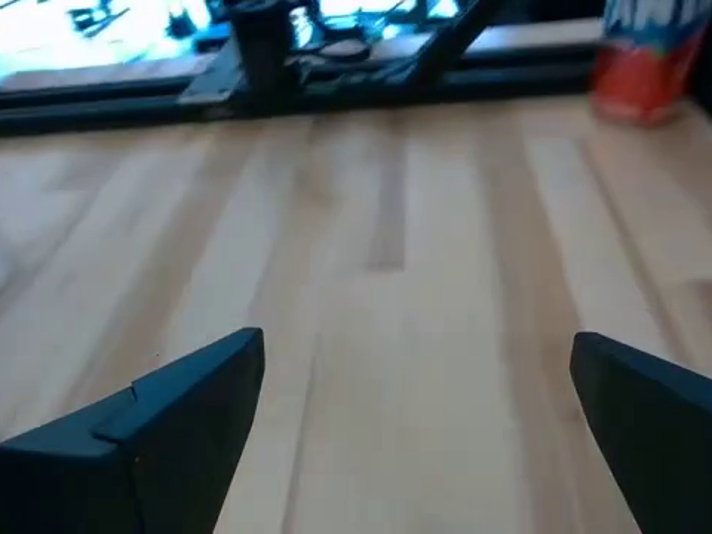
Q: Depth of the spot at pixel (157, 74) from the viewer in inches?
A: It's roughly 22.0 inches from the lens.
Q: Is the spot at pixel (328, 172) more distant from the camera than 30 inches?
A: nope
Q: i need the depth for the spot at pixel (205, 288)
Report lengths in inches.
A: It's 11.4 inches away.
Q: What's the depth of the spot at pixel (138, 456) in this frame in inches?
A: That's 2.4 inches.
